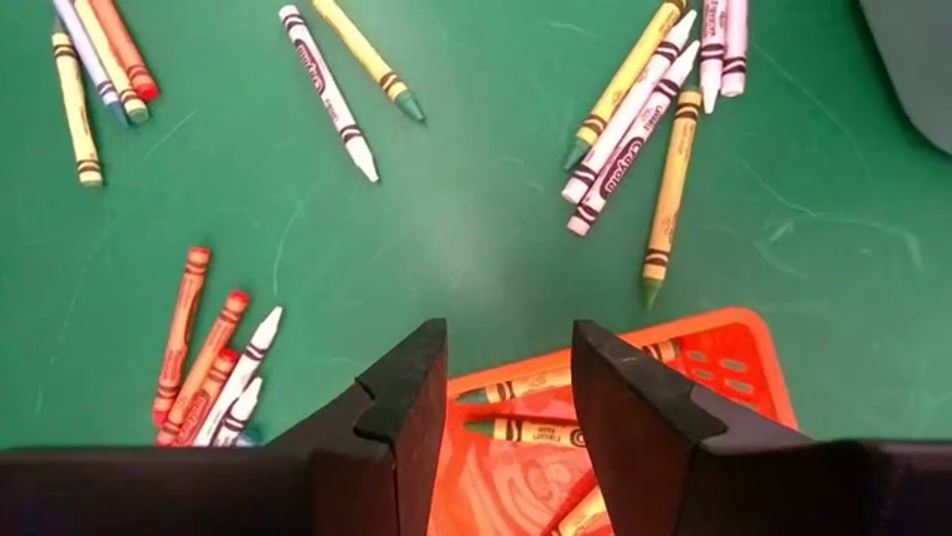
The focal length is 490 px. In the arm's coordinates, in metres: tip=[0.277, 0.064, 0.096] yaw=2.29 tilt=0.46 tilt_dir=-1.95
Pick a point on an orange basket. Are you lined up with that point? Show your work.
Orange basket: at (510, 484)
Where the gripper would land: (550, 318)
Gap right in the picture ~ -0.017 m
Gap up in the picture ~ -0.071 m
Picture right, in the arm's axes = (cos(yaw), sin(yaw)) = (cos(2.29), sin(2.29)) = (-0.659, 0.752)
Picture up, in the arm's axes = (-sin(yaw), cos(yaw)) = (-0.752, -0.659)
Move = gap right * picture right + gap up * picture up = -0.017 * (-0.659, 0.752) + (-0.071) * (-0.752, -0.659) = (0.065, 0.034) m
Target = tip + move = (0.277, 0.064) + (0.065, 0.034) = (0.342, 0.098) m
Length of the move = sqrt(0.065**2 + 0.034**2) = 0.073 m
Lined up (within 0.02 m)? 0.073 >= 0.02, so no
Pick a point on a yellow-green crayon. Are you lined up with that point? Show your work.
Yellow-green crayon: at (689, 101)
Where the gripper would land: (550, 318)
Gap right in the picture ~ 0.056 m
Gap up in the picture ~ 0.088 m
Picture right, in the arm's axes = (cos(yaw), sin(yaw)) = (cos(2.29), sin(2.29)) = (-0.659, 0.752)
Picture up, in the arm's axes = (-sin(yaw), cos(yaw)) = (-0.752, -0.659)
Move = gap right * picture right + gap up * picture up = 0.056 * (-0.659, 0.752) + 0.088 * (-0.752, -0.659) = (-0.103, -0.016) m
Target = tip + move = (0.277, 0.064) + (-0.103, -0.016) = (0.174, 0.048) m
Length of the move = sqrt((-0.103)**2 + (-0.016)**2) = 0.104 m
Lined up (within 0.02 m)? 0.104 >= 0.02, so no
